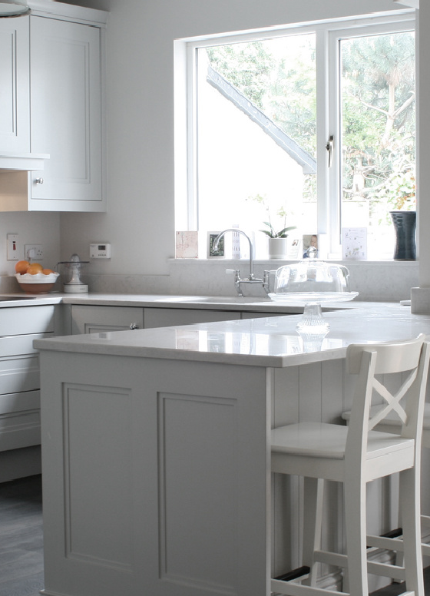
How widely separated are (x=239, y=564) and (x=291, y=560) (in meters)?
0.37

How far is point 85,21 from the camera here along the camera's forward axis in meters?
5.07

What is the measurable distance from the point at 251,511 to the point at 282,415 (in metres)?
0.38

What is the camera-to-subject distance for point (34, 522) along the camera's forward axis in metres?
3.68

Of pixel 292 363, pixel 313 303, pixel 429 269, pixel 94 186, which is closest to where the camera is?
pixel 292 363

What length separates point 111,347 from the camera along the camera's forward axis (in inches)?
96.2

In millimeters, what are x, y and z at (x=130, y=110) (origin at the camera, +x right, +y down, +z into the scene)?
(-458, -1023, 5132)

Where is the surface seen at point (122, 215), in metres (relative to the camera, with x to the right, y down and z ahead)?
(-0.51, -0.46, 5.21)

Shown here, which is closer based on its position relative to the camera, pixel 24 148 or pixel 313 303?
pixel 313 303

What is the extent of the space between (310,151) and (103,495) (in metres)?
2.64

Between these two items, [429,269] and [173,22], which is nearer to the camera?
[429,269]

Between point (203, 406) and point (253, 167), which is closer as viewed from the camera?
point (203, 406)

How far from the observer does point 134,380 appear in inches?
96.1

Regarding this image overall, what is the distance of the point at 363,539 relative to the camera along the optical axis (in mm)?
2226

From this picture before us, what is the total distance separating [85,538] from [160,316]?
1879mm

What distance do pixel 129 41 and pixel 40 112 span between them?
68 centimetres

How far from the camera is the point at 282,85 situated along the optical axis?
4753 mm

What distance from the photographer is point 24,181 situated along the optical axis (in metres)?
4.79

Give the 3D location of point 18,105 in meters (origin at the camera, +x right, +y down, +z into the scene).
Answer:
(-0.99, -0.96, 4.71)

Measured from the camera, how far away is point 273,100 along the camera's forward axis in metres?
4.78

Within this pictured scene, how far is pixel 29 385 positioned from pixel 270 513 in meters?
2.43

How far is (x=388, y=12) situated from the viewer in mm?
4295

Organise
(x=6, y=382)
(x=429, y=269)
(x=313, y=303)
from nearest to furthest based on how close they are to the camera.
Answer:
(x=313, y=303) < (x=429, y=269) < (x=6, y=382)
